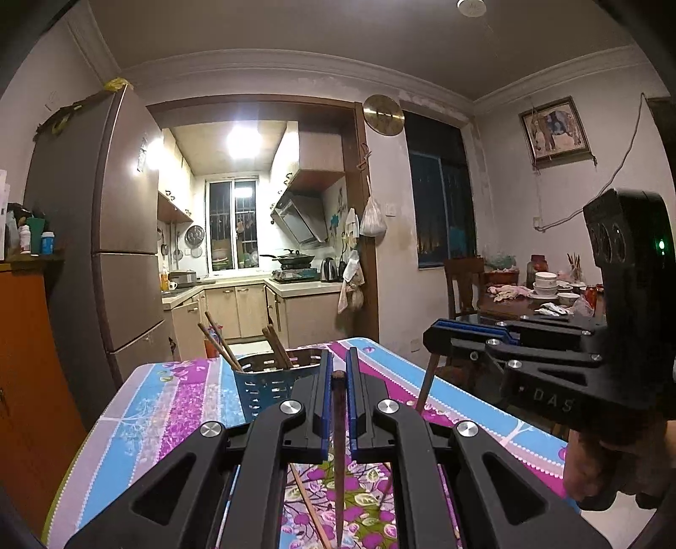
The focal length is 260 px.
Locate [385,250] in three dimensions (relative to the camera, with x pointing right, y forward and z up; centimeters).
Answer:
(32.3, 171.4, 25.0)

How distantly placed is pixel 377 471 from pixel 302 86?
2.020m

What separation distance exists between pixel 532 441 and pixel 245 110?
2.069m

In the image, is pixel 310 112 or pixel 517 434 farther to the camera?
pixel 310 112

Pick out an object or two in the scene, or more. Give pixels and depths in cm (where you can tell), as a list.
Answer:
- blue utensil holder (270,380): 33.3 cm
- loose chopstick (308,506): 22.9 cm
- dark chopstick (338,443)
- flowered tablecloth (169,414): 40.4 cm

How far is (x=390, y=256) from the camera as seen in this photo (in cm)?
173.0

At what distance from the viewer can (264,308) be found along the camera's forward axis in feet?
10.388

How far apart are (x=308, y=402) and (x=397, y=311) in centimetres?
176.2

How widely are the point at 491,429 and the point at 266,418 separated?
0.430 m

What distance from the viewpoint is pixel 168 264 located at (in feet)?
9.386

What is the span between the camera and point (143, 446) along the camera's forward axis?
0.953ft

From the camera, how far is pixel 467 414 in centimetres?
38.9

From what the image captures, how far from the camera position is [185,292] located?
7.214 feet

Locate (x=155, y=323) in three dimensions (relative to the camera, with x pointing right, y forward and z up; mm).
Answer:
(-877, 1029, -173)

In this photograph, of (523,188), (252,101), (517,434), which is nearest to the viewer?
(517,434)

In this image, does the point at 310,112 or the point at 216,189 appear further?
the point at 216,189

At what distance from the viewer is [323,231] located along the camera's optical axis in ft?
8.124

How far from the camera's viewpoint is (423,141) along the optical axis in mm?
1889
